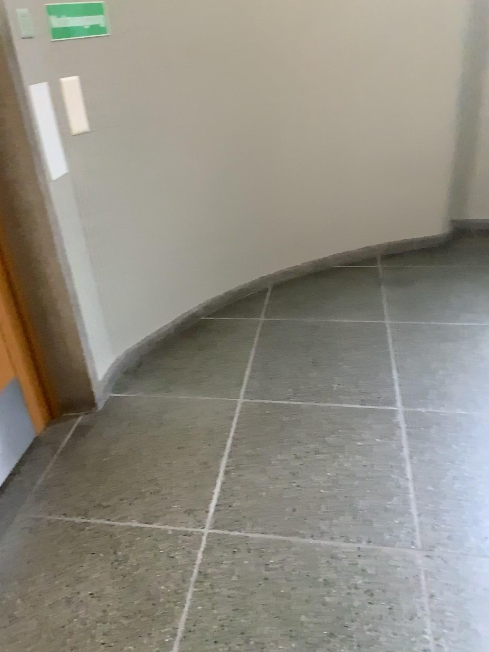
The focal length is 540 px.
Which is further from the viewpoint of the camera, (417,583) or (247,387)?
(247,387)

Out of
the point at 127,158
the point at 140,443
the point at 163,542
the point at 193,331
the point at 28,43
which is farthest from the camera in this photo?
the point at 193,331

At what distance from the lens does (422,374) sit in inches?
96.7

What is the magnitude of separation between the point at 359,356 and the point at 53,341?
1395 millimetres

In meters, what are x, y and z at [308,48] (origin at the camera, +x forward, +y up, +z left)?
(2.88, 1.44, -0.35)

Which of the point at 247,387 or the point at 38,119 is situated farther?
the point at 247,387

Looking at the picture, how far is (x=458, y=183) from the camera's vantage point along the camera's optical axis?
3.78m

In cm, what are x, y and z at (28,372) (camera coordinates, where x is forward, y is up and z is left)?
(216, -21, 86)

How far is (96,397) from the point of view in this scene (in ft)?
7.83

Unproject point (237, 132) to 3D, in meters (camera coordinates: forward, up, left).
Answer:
(2.85, 0.99, 0.03)

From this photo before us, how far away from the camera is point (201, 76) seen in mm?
2594

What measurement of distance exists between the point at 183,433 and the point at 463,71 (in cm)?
291

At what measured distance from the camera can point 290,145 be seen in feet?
10.1

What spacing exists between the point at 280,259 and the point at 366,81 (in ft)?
3.73

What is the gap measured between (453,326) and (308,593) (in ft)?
5.65

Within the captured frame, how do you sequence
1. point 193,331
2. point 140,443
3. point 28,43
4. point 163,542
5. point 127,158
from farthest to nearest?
point 193,331 → point 127,158 → point 140,443 → point 28,43 → point 163,542

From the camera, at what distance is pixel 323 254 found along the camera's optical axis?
11.5ft

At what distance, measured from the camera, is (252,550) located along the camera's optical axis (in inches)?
66.7

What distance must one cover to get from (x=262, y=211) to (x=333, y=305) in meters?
0.69

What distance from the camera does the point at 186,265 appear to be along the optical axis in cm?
291

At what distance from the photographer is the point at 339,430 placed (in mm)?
2160

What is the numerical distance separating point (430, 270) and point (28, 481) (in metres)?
2.60

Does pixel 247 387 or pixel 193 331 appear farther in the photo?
pixel 193 331
